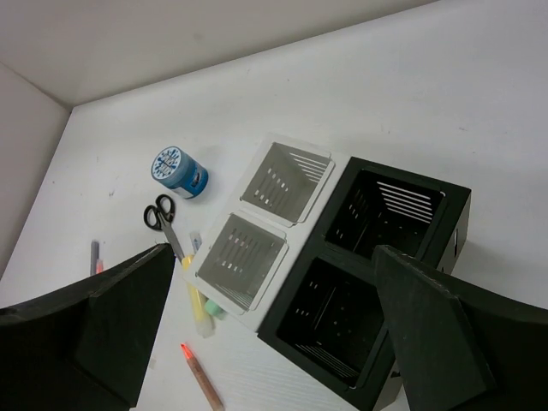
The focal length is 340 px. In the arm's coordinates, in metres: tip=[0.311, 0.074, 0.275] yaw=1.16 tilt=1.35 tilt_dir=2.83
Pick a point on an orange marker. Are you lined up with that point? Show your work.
Orange marker: at (210, 393)
Going straight down, the gripper lands at: (381, 325)
Gap right in the picture ≈ -0.219 m
Gap up in the picture ≈ -0.070 m
Picture right, in the arm's axes = (cos(yaw), sin(yaw)) = (cos(1.16), sin(1.16)) = (0.399, 0.917)
Picture up, in the arm's axes = (-sin(yaw), cos(yaw)) = (-0.917, 0.399)
Move = gap right × picture right + gap up × picture up = -0.219 × (0.399, 0.917) + (-0.070) × (-0.917, 0.399) = (-0.023, -0.229) m
Target = tip + move = (0.311, 0.074) + (-0.023, -0.229) = (0.288, -0.155) m
Distance to move = √((-0.023)² + (-0.229)²) = 0.230 m
Lined up (within 0.02 m)? 0.230 ≥ 0.02, so no
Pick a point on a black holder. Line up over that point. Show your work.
Black holder: at (324, 321)
Going straight down, the gripper lands at: (381, 325)
Gap right in the picture ≈ -0.058 m
Gap up in the picture ≈ 0.004 m
Picture right, in the arm's axes = (cos(yaw), sin(yaw)) = (cos(1.16), sin(1.16)) = (0.399, 0.917)
Picture up, in the arm's axes = (-sin(yaw), cos(yaw)) = (-0.917, 0.399)
Move = gap right × picture right + gap up × picture up = -0.058 × (0.399, 0.917) + 0.004 × (-0.917, 0.399) = (-0.027, -0.052) m
Target = tip + move = (0.311, 0.074) + (-0.027, -0.052) = (0.284, 0.022) m
Distance to move = √((-0.027)² + (-0.052)²) = 0.059 m
Lined up before moving (within 0.02 m)? 0.059 ≥ 0.02, so no
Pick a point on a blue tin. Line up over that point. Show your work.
Blue tin: at (175, 170)
Going straight down, the gripper lands at: (381, 325)
Gap right in the picture ≈ -0.265 m
Gap up in the picture ≈ 0.233 m
Picture right, in the arm's axes = (cos(yaw), sin(yaw)) = (cos(1.16), sin(1.16)) = (0.399, 0.917)
Picture up, in the arm's axes = (-sin(yaw), cos(yaw)) = (-0.917, 0.399)
Move = gap right × picture right + gap up × picture up = -0.265 × (0.399, 0.917) + 0.233 × (-0.917, 0.399) = (-0.319, -0.150) m
Target = tip + move = (0.311, 0.074) + (-0.319, -0.150) = (-0.008, -0.076) m
Distance to move = √((-0.319)² + (-0.150)²) = 0.353 m
Lined up before moving (within 0.02 m)? 0.353 ≥ 0.02, so no
